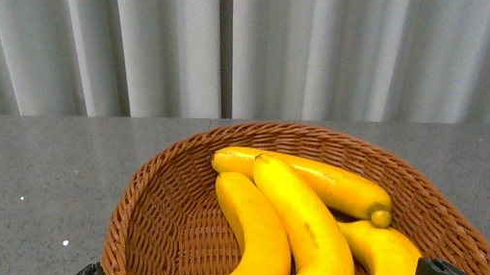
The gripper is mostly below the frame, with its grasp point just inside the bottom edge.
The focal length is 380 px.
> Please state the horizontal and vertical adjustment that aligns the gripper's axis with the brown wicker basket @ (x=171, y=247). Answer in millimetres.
48 millimetres to the left; 140 millimetres down
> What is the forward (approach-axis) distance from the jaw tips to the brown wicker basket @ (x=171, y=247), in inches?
7.1 inches
